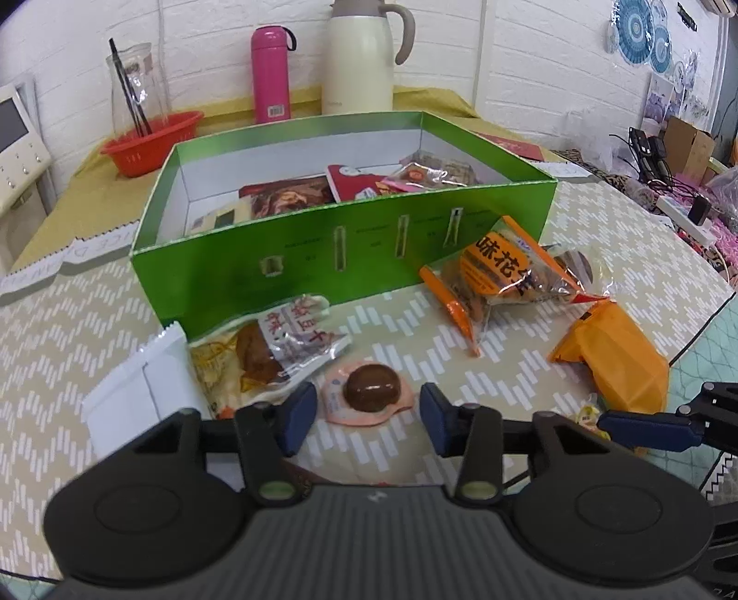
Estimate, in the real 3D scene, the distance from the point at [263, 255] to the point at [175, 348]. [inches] About 3 inches.
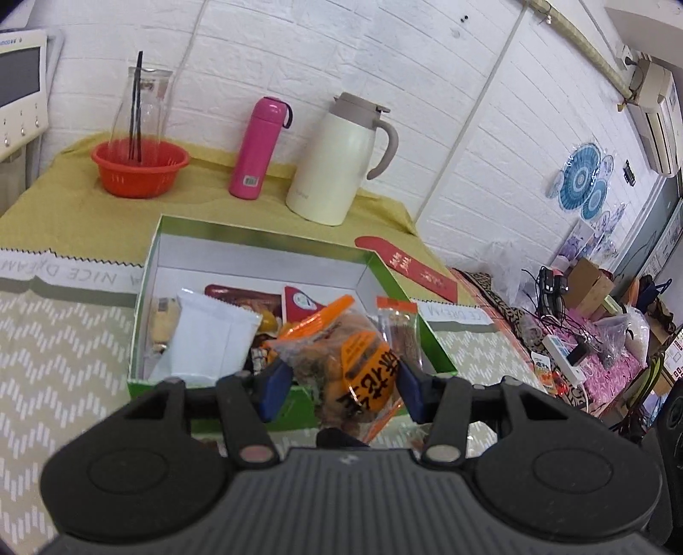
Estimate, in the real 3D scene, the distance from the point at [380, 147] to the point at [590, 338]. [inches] About 43 inches.
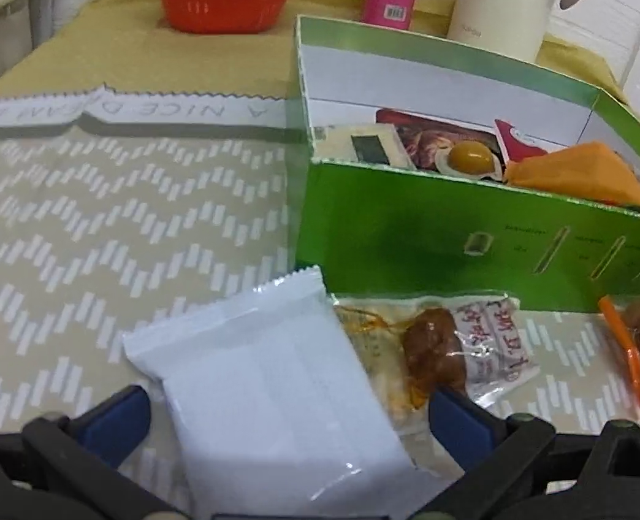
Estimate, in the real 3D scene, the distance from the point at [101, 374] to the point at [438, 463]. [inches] About 5 inches.
